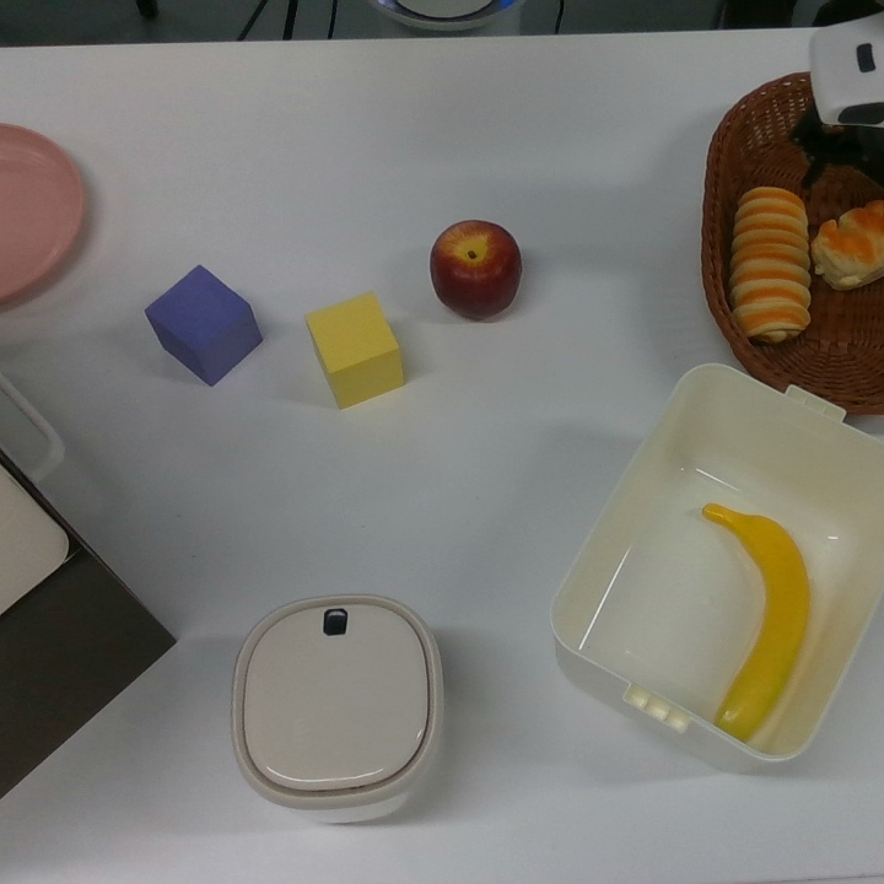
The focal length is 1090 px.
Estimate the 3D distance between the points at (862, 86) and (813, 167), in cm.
17.8
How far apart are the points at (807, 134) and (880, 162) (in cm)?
9.1
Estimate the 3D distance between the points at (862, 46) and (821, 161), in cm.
15.7
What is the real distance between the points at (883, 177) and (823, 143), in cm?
6.3
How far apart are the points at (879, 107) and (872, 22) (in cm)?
5.9
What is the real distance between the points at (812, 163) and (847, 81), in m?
0.17
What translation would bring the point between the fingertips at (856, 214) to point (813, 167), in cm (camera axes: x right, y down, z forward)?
-4.2, -3.3, -2.2
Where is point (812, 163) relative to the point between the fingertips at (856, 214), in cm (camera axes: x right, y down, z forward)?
-4.3, -3.6, -2.5
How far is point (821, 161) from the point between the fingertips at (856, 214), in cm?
6.5
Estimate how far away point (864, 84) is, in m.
0.71
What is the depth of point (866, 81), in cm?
71.5
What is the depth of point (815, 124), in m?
0.85
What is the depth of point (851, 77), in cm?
71.8
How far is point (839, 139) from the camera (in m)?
0.87
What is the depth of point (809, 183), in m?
0.91
